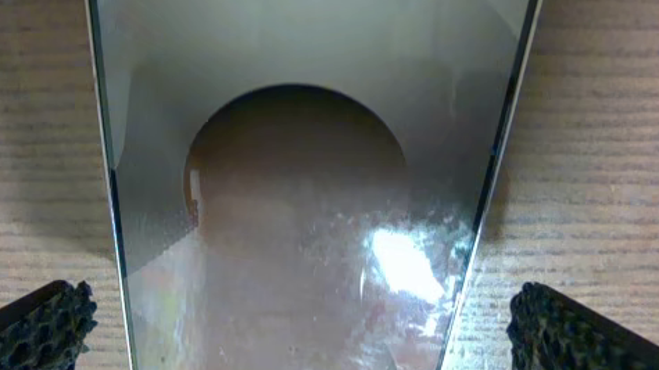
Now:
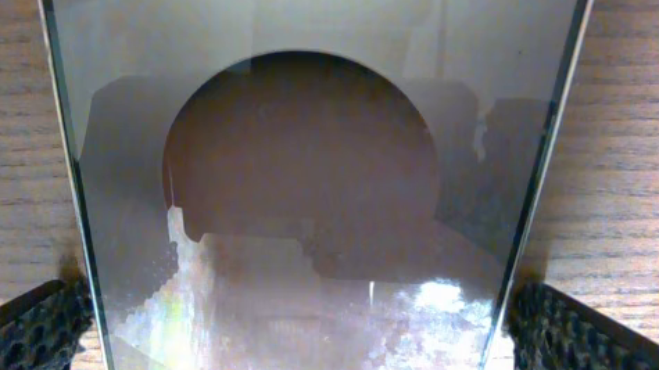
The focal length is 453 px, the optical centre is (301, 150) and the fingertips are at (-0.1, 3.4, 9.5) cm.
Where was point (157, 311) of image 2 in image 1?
[174, 293]
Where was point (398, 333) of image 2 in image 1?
[376, 314]
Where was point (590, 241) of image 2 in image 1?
[538, 241]
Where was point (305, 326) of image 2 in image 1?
[297, 308]
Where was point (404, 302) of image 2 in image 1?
[380, 288]
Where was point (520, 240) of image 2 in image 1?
[476, 238]
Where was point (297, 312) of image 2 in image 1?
[290, 296]
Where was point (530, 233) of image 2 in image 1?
[483, 232]
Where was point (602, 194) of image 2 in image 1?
[547, 202]
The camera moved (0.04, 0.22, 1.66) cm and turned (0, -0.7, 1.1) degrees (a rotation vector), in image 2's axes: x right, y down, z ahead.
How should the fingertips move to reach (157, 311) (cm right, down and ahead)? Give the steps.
In image 1: (174, 293)
Lens distortion: small
With the camera's turn undone = (174, 293) rotated by (0, 0.7, -1.1) degrees = (183, 295)
Shift in x = 183 − 157 = 26 px
Pixels from centre = 183 − 301 = -118 px
Depth = (focal length × move right − pixels from centre × move ahead) ÷ shift = (453 × 0.04 − (-118) × 1.66) ÷ 26 = (18.12 − (-195.88)) ÷ 26 = 214 ÷ 26 = 8.2 cm
Right of the camera = (x − centre x) × depth ÷ focal length = (157 − 301) × 8.2 ÷ 453 = -2.6 cm
Down from the camera = (y − centre y) × depth ÷ focal length = (311 − 150) × 8.2 ÷ 453 = 2.9 cm
Offset = (right, down, depth) − fingertips = (-2.6, 2.9, 8.2) − (-0.1, 3.4, 9.5) = (-2.5, -0.5, -1.3) cm
Between the fingers? maybe
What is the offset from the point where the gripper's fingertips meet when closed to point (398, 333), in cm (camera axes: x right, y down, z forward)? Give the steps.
In image 1: (376, 314)
Lens distortion: small
With the camera's turn undone = (376, 314) rotated by (0, 0.7, -1.1) degrees = (385, 313)
Shift in y = 313 − 333 = -20 px
Pixels from centre = 313 − 150 = 163 px
Depth = (focal length × move down − pixels from centre × move ahead) ÷ shift = (453 × 0.22 − 163 × 1.66) ÷ (-20) = (99.66 − 270.58) ÷ (-20) = -170.92 ÷ (-20) = 8.5 cm
Right of the camera = (x − centre x) × depth ÷ focal length = (398 − 301) × 8.5 ÷ 453 = 1.8 cm
Down from the camera = (y − centre y) × depth ÷ focal length = (333 − 150) × 8.5 ÷ 453 = 3.4 cm
Offset = (right, down, depth) − fingertips = (1.8, 3.4, 8.5) − (-0.1, 3.4, 9.5) = (1.9, 0.0, -1.0) cm
Between the fingers? yes
